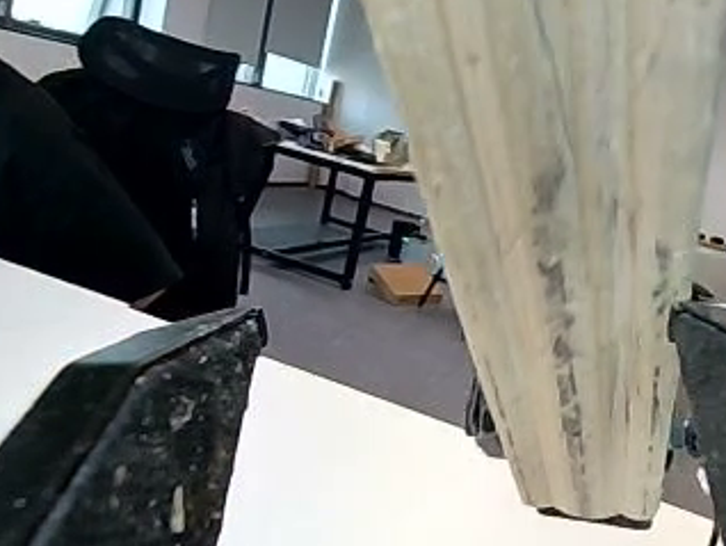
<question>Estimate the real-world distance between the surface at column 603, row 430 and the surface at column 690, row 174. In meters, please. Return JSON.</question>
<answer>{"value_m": 0.05}</answer>
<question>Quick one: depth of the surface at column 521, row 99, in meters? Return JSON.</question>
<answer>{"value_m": 0.08}</answer>
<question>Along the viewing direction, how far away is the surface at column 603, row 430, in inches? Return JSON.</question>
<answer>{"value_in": 5}</answer>
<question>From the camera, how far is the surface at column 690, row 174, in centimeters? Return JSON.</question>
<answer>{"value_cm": 9}</answer>
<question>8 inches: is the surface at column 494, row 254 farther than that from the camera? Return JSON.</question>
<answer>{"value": false}</answer>
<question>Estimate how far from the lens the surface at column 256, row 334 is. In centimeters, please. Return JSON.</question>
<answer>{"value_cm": 10}</answer>
